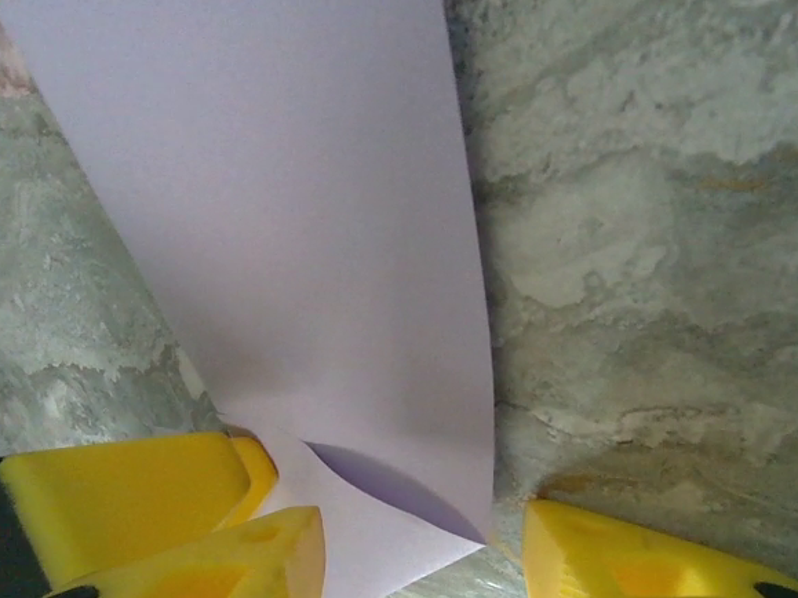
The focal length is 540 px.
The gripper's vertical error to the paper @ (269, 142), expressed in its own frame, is 6 cm up.
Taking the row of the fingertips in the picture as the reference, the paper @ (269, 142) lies above it.
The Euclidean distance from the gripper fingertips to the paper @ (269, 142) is 7 cm.
